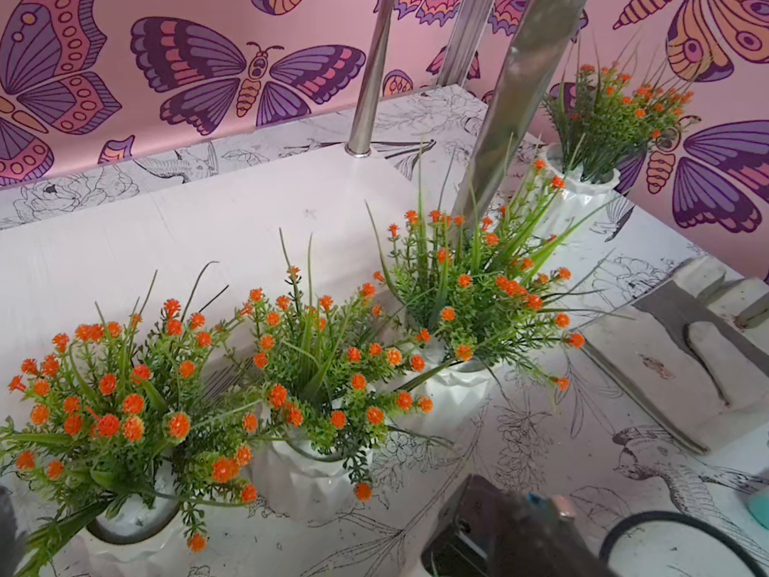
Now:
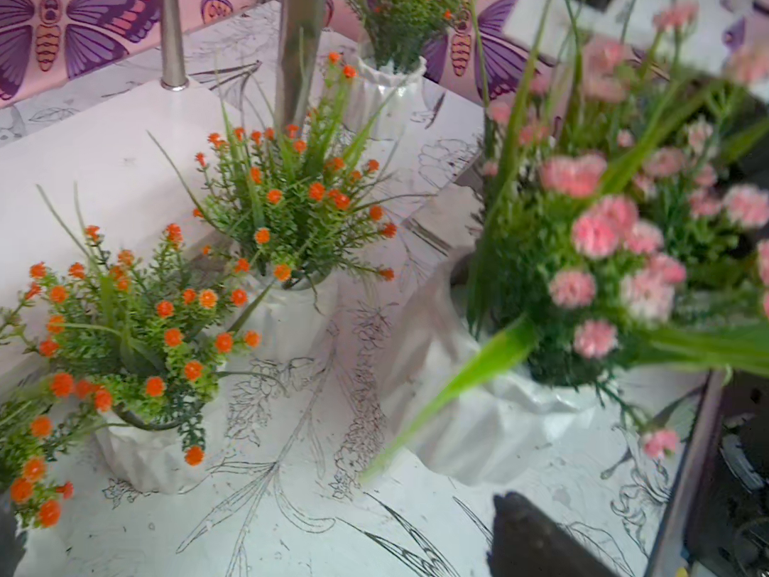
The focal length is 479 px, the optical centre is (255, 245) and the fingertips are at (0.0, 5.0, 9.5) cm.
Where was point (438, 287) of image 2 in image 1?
[601, 411]
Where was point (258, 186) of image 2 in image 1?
[447, 267]
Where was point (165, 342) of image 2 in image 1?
[348, 383]
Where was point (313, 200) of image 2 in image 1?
[504, 293]
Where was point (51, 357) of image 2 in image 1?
[255, 369]
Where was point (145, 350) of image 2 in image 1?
[327, 385]
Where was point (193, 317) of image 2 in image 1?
[370, 369]
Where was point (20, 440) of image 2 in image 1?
[228, 429]
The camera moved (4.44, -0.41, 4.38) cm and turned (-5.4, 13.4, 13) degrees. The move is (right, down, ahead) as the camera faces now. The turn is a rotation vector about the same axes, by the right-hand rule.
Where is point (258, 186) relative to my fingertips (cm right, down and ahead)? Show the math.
In image 1: (447, 267)
Lens distortion: small
With the camera's turn undone = (447, 267) rotated by (5.4, -13.4, -13) degrees = (322, 193)
Disparity in x = 322 − 258 = 64 px
Pixels from centre = 322 − 255 = 67 px
Depth = (focal length × move right − pixels from centre × move ahead) / disparity = (479 × 4.44 − 67 × 4.38) / 64 = (2126.76 − 293.46) / 64 = 1833.3 / 64 = 28.6 cm
Right of the camera ≈ 0.2 cm
Down from the camera ≈ -3.3 cm
Offset = (right, down, depth) − fingertips = (0.2, -3.3, 28.6) − (0.0, 5.0, 9.5) = (0.2, -8.3, 19.1) cm
Between the fingers? no
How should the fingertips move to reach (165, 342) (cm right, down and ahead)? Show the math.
In image 1: (348, 383)
Lens distortion: small
With the camera's turn undone = (348, 383) rotated by (5.4, -13.4, -13) degrees = (257, 322)
Disparity in x = 257 − 165 = 92 px
Pixels from centre = 257 − 255 = 2 px
Depth = (focal length × move right − pixels from centre × move ahead) / disparity = (479 × 4.44 − 2 × 4.38) / 92 = (2126.76 − 8.76) / 92 = 2118 / 92 = 23.0 cm
Right of the camera ≈ -4.3 cm
Down from the camera ≈ 4.3 cm
Offset = (right, down, depth) − fingertips = (-4.3, 4.3, 23.0) − (0.0, 5.0, 9.5) = (-4.3, -0.7, 13.5) cm
Between the fingers? no
